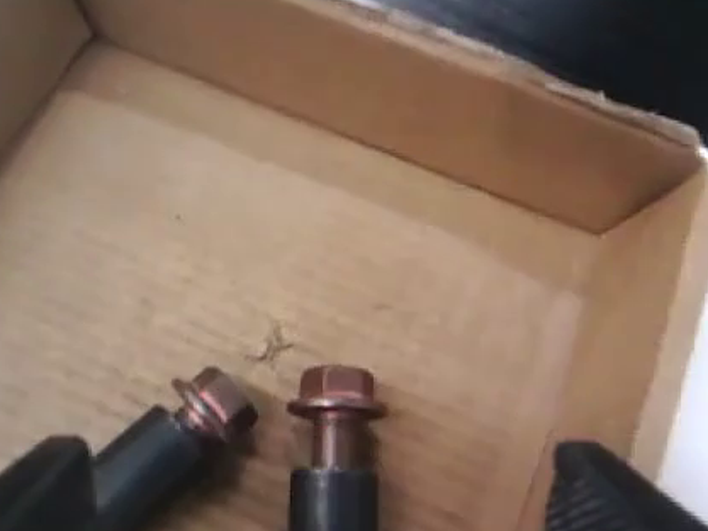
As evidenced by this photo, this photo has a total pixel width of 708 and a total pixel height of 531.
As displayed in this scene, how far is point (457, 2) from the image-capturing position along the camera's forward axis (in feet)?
0.800

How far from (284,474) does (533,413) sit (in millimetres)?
60

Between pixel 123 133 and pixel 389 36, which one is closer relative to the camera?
pixel 389 36

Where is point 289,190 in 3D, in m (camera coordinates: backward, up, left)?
(-0.213, 0.019, 0.017)

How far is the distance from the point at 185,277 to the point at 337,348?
0.041 metres

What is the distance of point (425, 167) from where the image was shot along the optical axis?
0.214 meters

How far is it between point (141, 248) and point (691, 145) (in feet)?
0.419

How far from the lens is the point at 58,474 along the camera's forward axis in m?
0.101

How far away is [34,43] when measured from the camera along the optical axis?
0.662 feet

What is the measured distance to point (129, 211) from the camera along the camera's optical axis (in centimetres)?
20.7

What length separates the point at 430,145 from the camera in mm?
207

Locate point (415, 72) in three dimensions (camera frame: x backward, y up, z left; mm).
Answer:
(-190, 44, -14)

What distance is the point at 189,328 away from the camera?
0.198 metres

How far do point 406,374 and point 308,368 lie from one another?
0.025 meters

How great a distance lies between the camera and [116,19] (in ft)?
0.674

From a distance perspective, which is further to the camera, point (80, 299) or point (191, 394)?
point (80, 299)

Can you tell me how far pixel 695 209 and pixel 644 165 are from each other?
17 mm

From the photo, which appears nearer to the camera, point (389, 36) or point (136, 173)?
point (389, 36)

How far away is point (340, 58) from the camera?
0.193 m

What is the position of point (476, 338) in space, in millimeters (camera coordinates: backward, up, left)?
(-203, -18, -30)

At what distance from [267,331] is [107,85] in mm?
79
